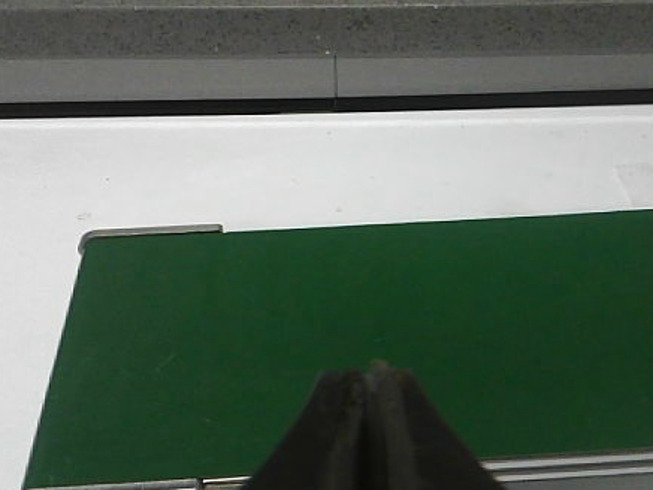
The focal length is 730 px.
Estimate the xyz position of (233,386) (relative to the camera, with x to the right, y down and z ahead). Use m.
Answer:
(-0.044, 0.067, 0.348)

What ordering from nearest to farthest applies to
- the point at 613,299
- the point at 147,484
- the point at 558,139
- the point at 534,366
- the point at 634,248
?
the point at 147,484 → the point at 534,366 → the point at 613,299 → the point at 634,248 → the point at 558,139

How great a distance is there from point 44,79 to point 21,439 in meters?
0.302

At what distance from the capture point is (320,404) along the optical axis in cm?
10.5

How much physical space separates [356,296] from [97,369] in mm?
131

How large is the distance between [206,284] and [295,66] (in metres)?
0.249

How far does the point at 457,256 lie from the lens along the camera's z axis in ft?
1.310

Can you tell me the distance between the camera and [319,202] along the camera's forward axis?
1.744 feet

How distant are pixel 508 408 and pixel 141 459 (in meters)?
0.165

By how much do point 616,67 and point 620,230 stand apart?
0.227 meters

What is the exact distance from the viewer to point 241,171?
55.6cm

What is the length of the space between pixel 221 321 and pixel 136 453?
7.8 centimetres

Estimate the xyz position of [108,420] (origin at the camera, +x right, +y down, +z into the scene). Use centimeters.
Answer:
(-9.8, 7.9, 33.8)

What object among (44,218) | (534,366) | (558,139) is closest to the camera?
(534,366)

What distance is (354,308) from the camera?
1.238 ft

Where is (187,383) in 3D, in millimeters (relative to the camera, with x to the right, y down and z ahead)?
(-65, 65, 350)

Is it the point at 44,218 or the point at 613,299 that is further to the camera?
the point at 44,218

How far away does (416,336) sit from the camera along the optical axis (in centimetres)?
36.4

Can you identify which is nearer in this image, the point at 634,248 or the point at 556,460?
the point at 556,460

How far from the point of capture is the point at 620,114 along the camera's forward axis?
592mm

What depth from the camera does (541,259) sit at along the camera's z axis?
0.395 m

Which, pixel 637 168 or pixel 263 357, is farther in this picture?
pixel 637 168

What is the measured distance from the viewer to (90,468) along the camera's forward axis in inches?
12.65
